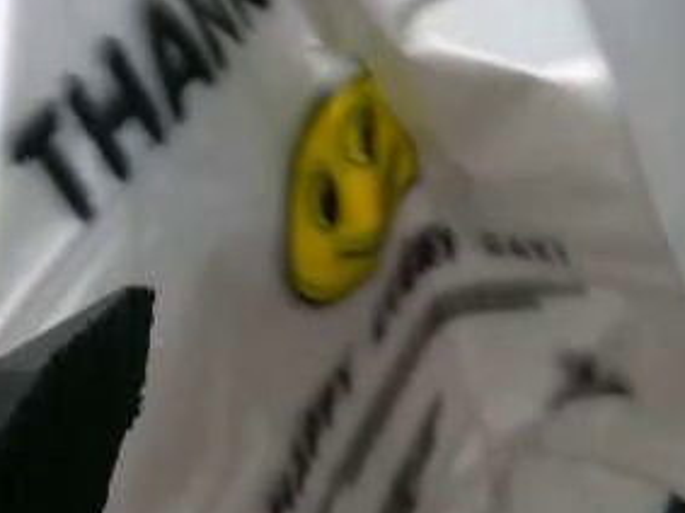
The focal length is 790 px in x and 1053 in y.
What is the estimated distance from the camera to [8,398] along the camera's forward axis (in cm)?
9.0

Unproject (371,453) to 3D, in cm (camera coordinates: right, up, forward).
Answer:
(1.6, -7.3, 37.9)

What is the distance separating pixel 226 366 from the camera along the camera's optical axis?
0.313 meters

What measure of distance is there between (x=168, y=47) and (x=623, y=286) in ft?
0.644

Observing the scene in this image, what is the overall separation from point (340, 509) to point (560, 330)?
0.401 feet

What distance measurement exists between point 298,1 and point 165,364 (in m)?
0.131

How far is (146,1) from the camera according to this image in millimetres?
297

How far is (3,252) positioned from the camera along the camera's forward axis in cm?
26.7

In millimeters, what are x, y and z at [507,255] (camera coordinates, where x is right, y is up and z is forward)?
(78, 0, 362)

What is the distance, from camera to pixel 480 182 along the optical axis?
32.7 cm

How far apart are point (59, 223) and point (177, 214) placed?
4.2cm

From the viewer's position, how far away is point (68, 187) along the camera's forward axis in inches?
10.88

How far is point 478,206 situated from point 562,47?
7.8cm

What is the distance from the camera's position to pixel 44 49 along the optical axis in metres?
0.276

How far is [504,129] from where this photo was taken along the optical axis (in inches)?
11.87

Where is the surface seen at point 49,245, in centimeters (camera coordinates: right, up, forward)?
(-9.8, 0.2, 27.3)

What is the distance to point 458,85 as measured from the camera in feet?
0.977

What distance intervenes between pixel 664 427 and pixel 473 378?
106 millimetres
